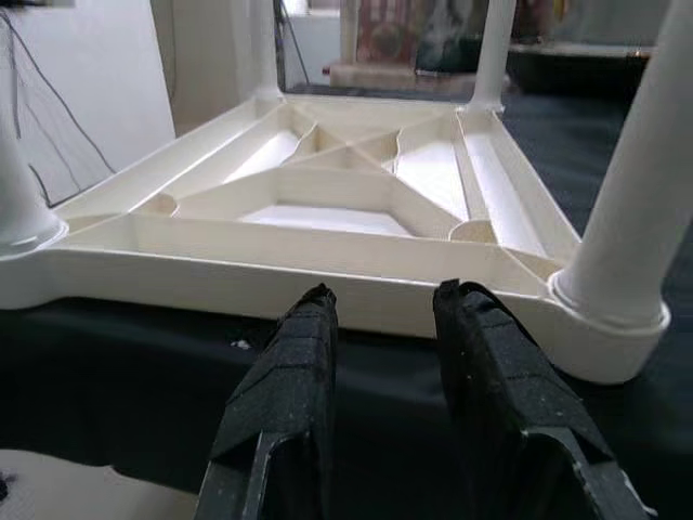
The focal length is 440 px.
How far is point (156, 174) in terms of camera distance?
1.042ft

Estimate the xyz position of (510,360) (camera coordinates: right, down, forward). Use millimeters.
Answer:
(27, 17, 70)

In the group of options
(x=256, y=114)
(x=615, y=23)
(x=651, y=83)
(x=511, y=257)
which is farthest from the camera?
(x=615, y=23)

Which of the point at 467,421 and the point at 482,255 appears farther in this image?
the point at 482,255

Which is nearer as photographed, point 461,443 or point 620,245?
point 461,443

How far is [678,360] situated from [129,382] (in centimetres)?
24.7

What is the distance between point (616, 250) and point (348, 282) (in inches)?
4.21

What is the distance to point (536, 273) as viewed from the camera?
211 millimetres

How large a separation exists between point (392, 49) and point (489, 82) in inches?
28.58

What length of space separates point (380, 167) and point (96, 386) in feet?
0.77

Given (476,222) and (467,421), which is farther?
(476,222)

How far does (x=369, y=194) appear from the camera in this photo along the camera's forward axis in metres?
0.31

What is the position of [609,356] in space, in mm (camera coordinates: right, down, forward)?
(105, 41, 172)

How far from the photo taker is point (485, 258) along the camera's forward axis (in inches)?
8.43

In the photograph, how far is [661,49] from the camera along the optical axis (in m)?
0.14

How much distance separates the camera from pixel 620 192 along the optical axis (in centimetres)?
15.9

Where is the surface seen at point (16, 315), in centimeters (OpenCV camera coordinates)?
(-17.5, 3.2, 22.9)

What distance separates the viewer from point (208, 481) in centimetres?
5.8

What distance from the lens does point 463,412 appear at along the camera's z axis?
0.257 ft

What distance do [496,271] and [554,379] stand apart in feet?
0.51

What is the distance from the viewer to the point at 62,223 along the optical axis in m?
0.24

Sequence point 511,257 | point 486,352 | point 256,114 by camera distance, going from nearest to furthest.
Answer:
point 486,352 < point 511,257 < point 256,114

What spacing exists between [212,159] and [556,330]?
28.5cm
